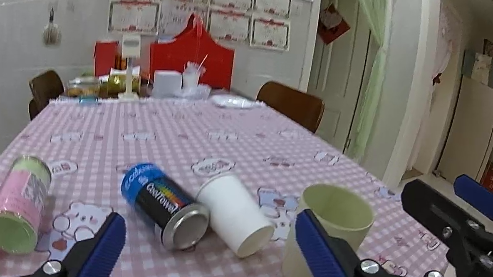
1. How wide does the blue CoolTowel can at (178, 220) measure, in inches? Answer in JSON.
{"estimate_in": 2.2}
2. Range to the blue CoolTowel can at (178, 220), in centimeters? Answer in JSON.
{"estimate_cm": 25.4}
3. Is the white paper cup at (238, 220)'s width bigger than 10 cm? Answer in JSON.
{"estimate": false}
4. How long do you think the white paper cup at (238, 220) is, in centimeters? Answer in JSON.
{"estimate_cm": 10.2}
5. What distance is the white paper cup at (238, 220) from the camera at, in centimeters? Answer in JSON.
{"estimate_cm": 27.1}
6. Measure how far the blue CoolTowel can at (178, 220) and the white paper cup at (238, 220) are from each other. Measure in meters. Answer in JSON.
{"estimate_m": 0.066}
